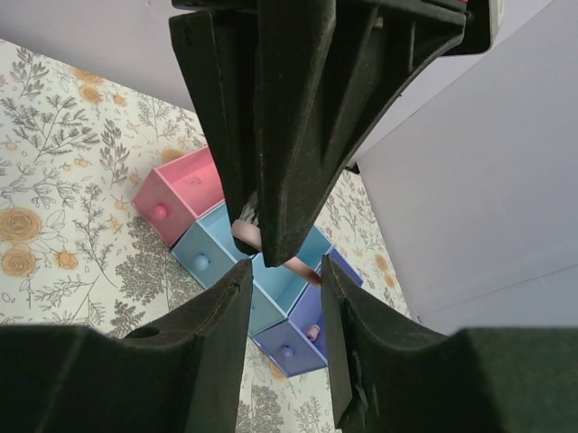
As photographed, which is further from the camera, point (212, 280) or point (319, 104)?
point (212, 280)

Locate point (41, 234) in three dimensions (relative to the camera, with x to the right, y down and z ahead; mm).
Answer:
(-252, 14, 356)

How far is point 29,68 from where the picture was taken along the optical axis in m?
0.442

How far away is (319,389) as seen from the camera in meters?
0.479

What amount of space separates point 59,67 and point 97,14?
0.088m

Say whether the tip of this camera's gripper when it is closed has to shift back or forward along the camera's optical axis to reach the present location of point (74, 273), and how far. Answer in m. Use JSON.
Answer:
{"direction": "forward", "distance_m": 0.209}

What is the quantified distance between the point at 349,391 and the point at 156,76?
1.921ft

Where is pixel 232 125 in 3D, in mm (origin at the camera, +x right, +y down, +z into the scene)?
(-18, -30, 111)

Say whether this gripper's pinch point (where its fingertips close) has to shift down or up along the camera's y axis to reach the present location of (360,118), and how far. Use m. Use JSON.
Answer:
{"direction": "up", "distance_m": 0.055}

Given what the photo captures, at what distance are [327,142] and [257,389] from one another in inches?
15.29

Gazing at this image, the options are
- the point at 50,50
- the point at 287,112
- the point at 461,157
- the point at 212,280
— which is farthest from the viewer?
the point at 461,157

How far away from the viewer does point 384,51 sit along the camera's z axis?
0.399 feet

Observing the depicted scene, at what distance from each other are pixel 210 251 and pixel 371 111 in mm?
312

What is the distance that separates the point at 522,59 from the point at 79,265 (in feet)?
2.536

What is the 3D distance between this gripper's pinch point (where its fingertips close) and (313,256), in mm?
406

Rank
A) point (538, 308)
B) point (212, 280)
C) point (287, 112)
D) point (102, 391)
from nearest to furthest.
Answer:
point (102, 391), point (287, 112), point (212, 280), point (538, 308)

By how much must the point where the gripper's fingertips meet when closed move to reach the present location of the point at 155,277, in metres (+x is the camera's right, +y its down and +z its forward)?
(-0.154, 0.047, 0.262)

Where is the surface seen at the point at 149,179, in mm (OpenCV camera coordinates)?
(-159, -46, 401)

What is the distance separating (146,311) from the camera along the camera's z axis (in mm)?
386

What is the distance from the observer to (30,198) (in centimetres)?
36.6

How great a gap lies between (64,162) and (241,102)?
38.8 centimetres

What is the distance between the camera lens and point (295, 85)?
87mm

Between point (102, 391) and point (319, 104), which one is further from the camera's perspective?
point (319, 104)

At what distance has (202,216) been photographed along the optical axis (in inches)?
16.06

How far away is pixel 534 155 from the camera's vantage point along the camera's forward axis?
60.2 cm

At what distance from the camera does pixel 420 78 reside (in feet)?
2.299

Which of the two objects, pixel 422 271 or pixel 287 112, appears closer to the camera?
pixel 287 112
